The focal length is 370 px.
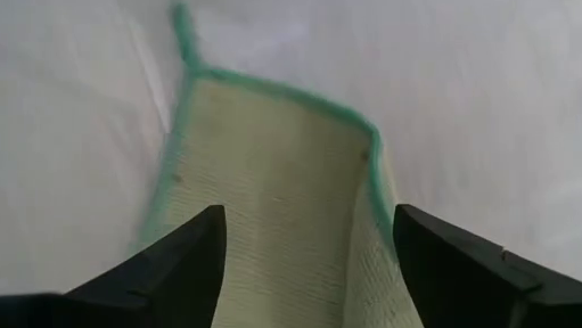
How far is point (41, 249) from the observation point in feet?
0.522

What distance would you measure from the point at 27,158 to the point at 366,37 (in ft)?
0.536

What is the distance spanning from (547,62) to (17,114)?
0.245 meters

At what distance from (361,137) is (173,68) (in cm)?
9.1

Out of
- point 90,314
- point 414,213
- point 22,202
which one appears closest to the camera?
point 90,314

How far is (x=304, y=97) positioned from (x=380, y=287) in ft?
0.292

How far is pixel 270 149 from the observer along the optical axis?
16.7 cm

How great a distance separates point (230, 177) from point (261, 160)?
16mm

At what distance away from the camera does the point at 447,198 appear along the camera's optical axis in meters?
0.171

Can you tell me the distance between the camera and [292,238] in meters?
0.166

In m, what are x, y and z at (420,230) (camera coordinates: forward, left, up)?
(0.089, -0.031, -0.016)

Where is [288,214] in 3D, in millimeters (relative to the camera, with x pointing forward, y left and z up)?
(166, 1, -23)

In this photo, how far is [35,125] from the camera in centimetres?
16.0

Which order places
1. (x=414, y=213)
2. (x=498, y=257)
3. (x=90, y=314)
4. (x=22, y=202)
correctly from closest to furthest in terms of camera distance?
(x=90, y=314)
(x=498, y=257)
(x=414, y=213)
(x=22, y=202)

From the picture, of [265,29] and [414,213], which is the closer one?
[414,213]

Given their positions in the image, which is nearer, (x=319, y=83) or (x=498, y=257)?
(x=498, y=257)

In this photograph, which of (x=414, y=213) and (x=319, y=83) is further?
(x=319, y=83)

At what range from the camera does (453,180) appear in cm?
17.2

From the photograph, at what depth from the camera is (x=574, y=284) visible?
64 mm

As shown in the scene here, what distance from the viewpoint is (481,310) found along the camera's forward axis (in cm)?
6.9

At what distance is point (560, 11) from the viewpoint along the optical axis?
0.177 m

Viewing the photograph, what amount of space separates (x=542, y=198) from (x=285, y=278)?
0.123m

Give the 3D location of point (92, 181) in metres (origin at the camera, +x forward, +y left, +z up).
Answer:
(0.161, 0.089, -0.008)
